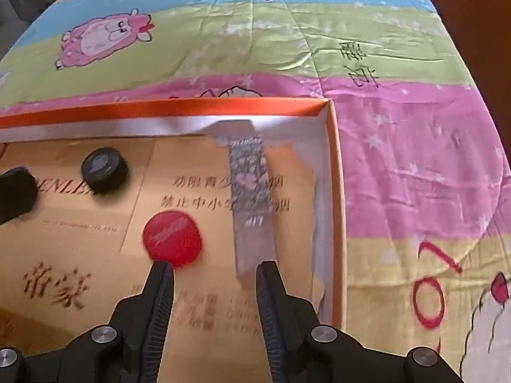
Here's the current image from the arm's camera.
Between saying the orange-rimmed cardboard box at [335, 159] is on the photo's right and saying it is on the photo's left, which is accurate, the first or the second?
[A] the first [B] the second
[A]
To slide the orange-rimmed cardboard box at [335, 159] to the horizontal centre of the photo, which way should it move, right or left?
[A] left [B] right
[A]
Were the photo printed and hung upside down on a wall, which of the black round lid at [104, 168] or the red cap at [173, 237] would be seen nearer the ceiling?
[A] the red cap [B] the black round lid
[A]
